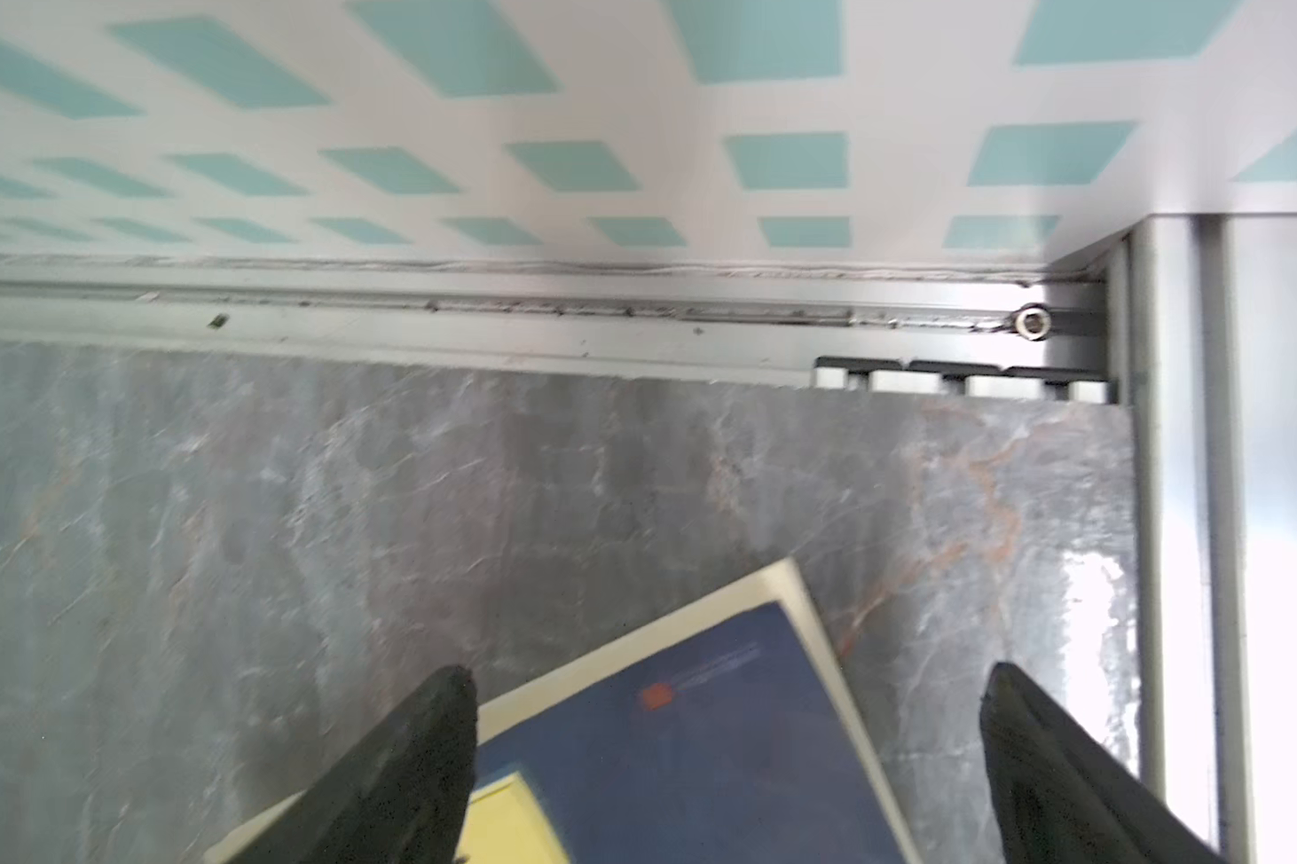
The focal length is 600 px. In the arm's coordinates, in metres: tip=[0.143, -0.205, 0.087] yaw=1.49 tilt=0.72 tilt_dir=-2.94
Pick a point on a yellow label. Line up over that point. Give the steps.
Yellow label: pixel (514, 860)
Spot straight below the gripper: (767, 648)
Gap right in the image ≈ -0.065 m
Gap up in the image ≈ -0.050 m
Image right, in the arm's axes = (cos(yaw), sin(yaw)) = (cos(1.49), sin(1.49)) = (0.081, 0.997)
Image up, in the arm's axes = (-sin(yaw), cos(yaw)) = (-0.997, 0.081)
Move = gap right × image right + gap up × image up = -0.065 × (0.081, 0.997) + (-0.050) × (-0.997, 0.081) = (0.045, -0.069) m
Target = tip + move = (0.143, -0.205) + (0.045, -0.069) = (0.188, -0.274) m
Length of the move = √(0.045² + (-0.069)²) = 0.082 m
Lined up before the move (within 0.02 m)? 0.082 ≥ 0.02, so no
